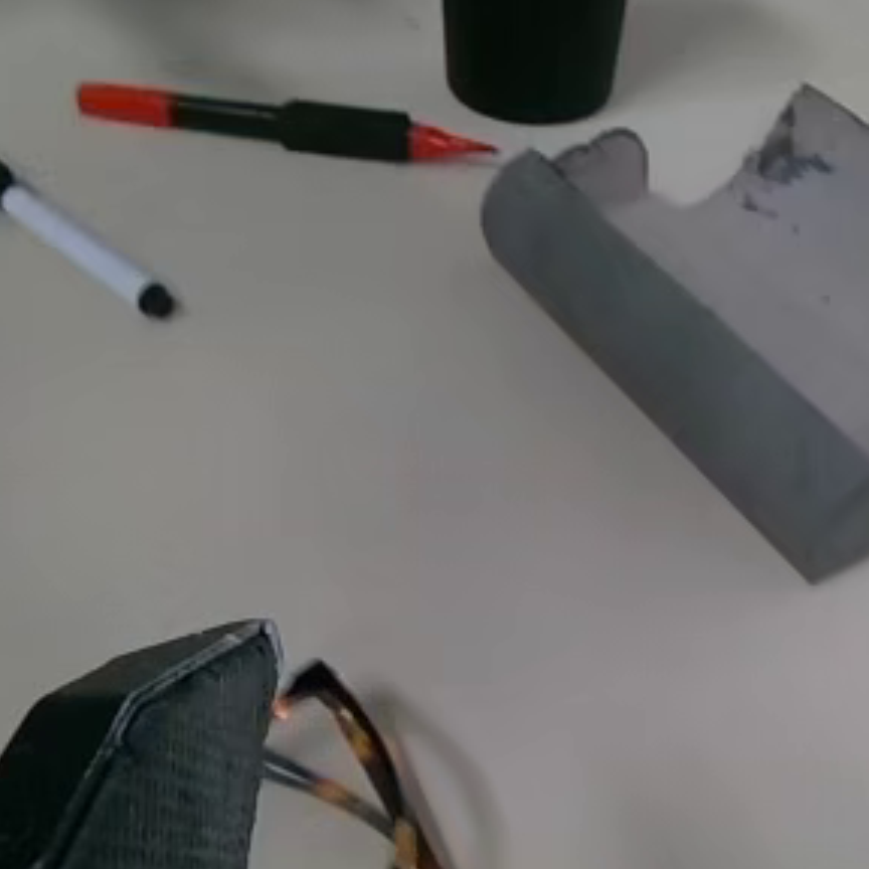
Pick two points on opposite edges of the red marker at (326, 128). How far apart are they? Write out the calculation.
Actual size: about 13.6 cm
Edges: (78, 101), (492, 147)
Size in the image = sqrt((492 - 78)^2 + (147 - 101)^2) = 417 px
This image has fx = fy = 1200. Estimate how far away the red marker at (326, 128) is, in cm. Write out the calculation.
Distance = focal length * actual size / size in the image = 1200 * 13.6 / 417 = 39.1 cm
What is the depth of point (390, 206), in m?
0.369
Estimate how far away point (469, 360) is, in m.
0.319
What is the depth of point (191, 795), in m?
0.080
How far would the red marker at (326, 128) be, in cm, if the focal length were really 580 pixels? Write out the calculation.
Distance = focal length * actual size / size in the image = 580 * 13.6 / 417 = 18.9 cm
